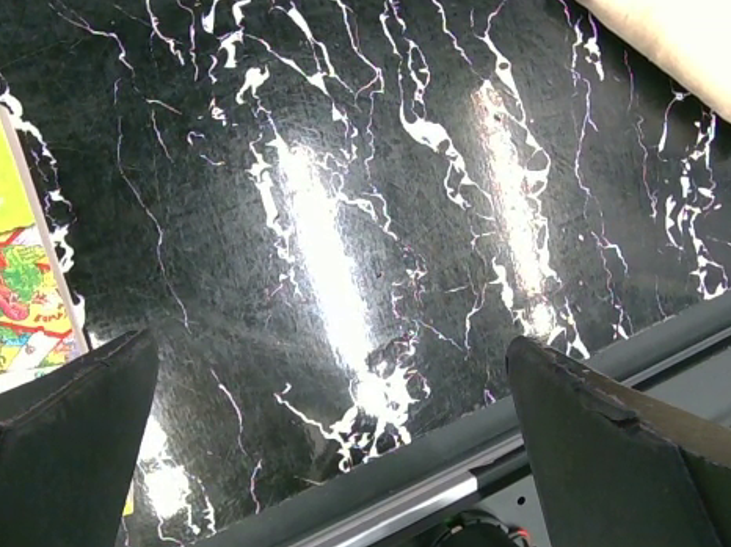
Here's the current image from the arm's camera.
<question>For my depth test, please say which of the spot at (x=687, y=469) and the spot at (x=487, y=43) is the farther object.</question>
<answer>The spot at (x=487, y=43)</answer>
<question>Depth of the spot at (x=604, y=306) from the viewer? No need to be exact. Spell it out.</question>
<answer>Forty-two centimetres</answer>
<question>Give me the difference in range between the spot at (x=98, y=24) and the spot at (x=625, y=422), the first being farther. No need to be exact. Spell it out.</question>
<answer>Nineteen centimetres</answer>
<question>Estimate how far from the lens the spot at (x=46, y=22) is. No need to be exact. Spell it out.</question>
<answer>Twenty-seven centimetres</answer>
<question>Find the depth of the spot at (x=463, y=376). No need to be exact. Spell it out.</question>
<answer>Thirty-eight centimetres</answer>
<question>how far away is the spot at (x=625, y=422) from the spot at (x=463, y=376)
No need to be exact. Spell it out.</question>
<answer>Twenty-nine centimetres</answer>
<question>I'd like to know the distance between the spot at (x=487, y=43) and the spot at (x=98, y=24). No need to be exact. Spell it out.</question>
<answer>Twenty-one centimetres</answer>
